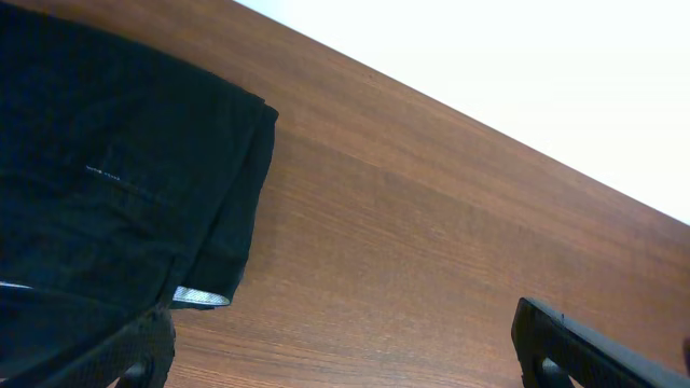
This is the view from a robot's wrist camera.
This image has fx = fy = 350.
State the lateral offset of the black fabric at pixel (108, 184) with respect to the gripper tips. Measure in cm. Something like 20.2 cm to the left.
How far does the TCP still need to travel forward to reach the level of the black fabric at pixel (108, 184) (cm)? 19.6 cm in the pointing direction.
